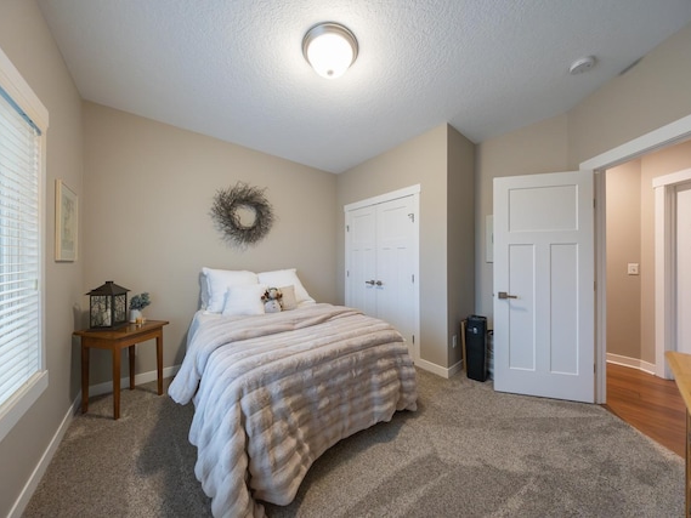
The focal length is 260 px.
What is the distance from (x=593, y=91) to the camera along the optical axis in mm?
2073

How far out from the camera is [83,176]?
2202 millimetres

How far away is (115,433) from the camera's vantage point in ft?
5.72

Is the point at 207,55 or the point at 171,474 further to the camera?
the point at 207,55

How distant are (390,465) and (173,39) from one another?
110 inches

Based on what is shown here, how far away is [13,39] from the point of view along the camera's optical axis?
1198 mm

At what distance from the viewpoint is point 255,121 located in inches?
98.5

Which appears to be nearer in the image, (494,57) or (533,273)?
(494,57)

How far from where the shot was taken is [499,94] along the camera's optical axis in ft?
6.92

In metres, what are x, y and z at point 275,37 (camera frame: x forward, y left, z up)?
(1.57, 0.42, 1.33)

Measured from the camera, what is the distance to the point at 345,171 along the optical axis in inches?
149

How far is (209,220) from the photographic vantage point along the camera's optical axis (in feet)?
9.23

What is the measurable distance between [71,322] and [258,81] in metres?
2.21

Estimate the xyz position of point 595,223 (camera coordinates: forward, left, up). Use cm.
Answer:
(211, -203, 29)

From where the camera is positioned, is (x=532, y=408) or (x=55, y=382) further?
(x=532, y=408)

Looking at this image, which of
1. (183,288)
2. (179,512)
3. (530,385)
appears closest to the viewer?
(179,512)

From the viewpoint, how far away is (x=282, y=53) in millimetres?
1694

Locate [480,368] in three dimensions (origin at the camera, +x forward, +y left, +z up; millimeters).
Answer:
(2503, -1295, -1045)

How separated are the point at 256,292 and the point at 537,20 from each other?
272 cm

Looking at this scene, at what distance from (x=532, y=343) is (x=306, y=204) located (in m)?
2.93

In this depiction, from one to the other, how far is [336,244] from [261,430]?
9.49 feet

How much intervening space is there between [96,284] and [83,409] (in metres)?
0.96

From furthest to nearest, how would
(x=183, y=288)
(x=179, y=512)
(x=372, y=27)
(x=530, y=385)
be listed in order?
(x=183, y=288) → (x=530, y=385) → (x=372, y=27) → (x=179, y=512)
